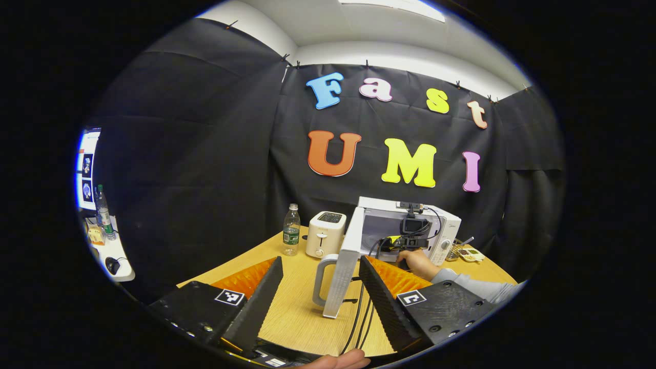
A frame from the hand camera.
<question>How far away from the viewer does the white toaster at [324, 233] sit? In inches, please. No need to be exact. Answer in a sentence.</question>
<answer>From the lens, the white toaster at [324, 233] is about 21 inches away.</answer>
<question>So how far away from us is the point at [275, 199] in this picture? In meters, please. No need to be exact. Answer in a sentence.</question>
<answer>Looking through the camera, the point at [275, 199] is about 0.96 meters away.</answer>
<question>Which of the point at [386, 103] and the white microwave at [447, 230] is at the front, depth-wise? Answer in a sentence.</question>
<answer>Of the white microwave at [447, 230] and the point at [386, 103], the one nearer the lens is the white microwave at [447, 230].</answer>
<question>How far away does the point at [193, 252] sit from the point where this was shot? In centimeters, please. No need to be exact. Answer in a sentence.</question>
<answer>From the viewpoint of this photo, the point at [193, 252] is 56 centimeters away.</answer>
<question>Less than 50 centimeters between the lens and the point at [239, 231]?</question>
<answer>No.</answer>
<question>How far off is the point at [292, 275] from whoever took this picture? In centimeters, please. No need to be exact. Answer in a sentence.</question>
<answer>The point at [292, 275] is at a depth of 42 centimeters.</answer>
